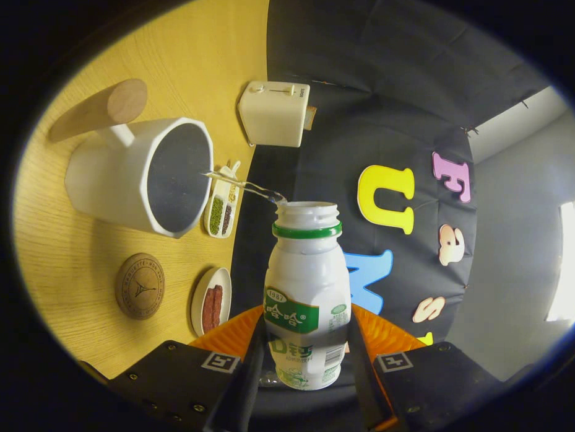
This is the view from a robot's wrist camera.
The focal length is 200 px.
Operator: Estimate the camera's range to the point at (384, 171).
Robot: Roughly 32.7 inches.
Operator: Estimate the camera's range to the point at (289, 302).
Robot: Roughly 3.7 inches.
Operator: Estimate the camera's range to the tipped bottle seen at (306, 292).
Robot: Roughly 3.6 inches.
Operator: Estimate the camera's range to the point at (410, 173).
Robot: Roughly 33.0 inches.
